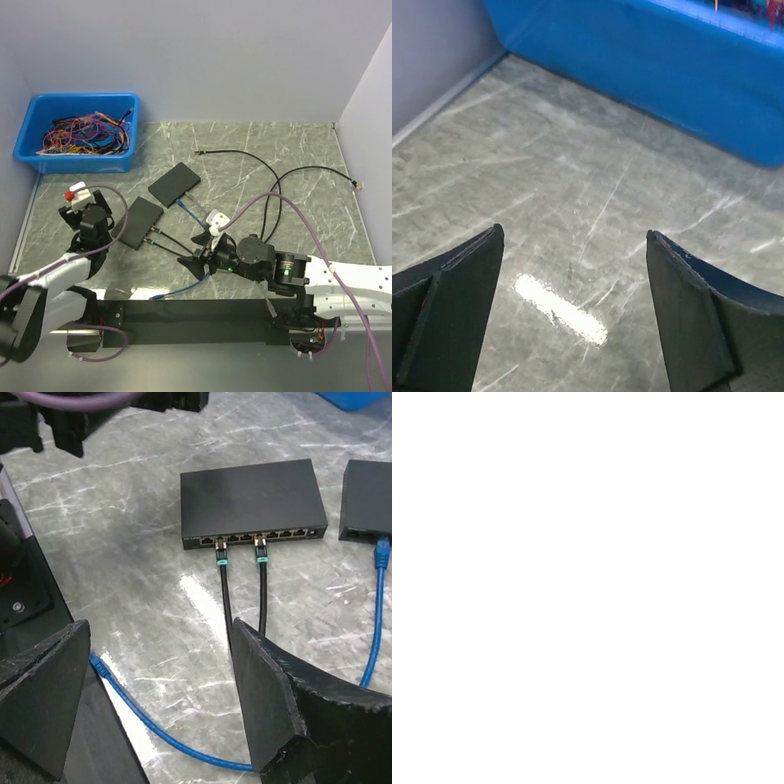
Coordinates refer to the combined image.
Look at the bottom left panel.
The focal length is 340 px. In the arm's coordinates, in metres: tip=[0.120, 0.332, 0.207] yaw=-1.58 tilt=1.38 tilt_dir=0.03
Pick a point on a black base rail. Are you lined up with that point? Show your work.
Black base rail: pixel (112, 750)
Spot straight below the gripper: (203, 706)
Gap right in the image ≈ -0.087 m
Gap up in the image ≈ -0.038 m
Image right, in the arm's axes = (cos(yaw), sin(yaw)) = (cos(-1.58), sin(-1.58)) = (-0.009, -1.000)
Image up, in the arm's axes = (-sin(yaw), cos(yaw)) = (1.000, -0.009)
Move = gap right × image right + gap up × image up = -0.087 × (-0.009, -1.000) + (-0.038) × (1.000, -0.009) = (-0.037, 0.087) m
Goal = tip + move = (0.120, 0.332) + (-0.037, 0.087) = (0.083, 0.419) m
Distance to move = √((-0.037)² + 0.087²) = 0.095 m
Lined up (within 0.02 m)? 0.095 ≥ 0.02, so no
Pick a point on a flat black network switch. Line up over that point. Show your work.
Flat black network switch: pixel (250, 499)
Spot straight below the gripper: (203, 706)
Gap right in the image ≈ 0.064 m
Gap up in the image ≈ 0.223 m
Image right, in the arm's axes = (cos(yaw), sin(yaw)) = (cos(-1.58), sin(-1.58)) = (-0.009, -1.000)
Image up, in the arm's axes = (-sin(yaw), cos(yaw)) = (1.000, -0.009)
Move = gap right × image right + gap up × image up = 0.064 × (-0.009, -1.000) + 0.223 × (1.000, -0.009) = (0.222, -0.066) m
Goal = tip + move = (0.120, 0.332) + (0.222, -0.066) = (0.342, 0.266) m
Distance to move = √(0.222² + (-0.066)²) = 0.232 m
Lined up before the move (within 0.02 m)? 0.232 ≥ 0.02, so no
